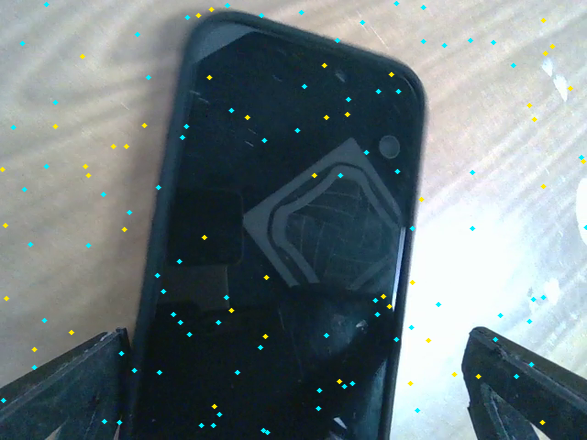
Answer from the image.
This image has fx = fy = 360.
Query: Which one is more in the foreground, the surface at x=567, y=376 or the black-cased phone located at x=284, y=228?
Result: the surface at x=567, y=376
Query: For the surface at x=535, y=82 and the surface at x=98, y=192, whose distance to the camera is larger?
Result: the surface at x=535, y=82
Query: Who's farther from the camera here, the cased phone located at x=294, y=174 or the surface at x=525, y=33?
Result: the surface at x=525, y=33
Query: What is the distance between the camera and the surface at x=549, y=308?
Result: around 14.4 centimeters
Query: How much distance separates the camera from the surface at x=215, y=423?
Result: around 9.9 centimeters
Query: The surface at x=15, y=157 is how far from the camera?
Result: around 9.0 centimeters
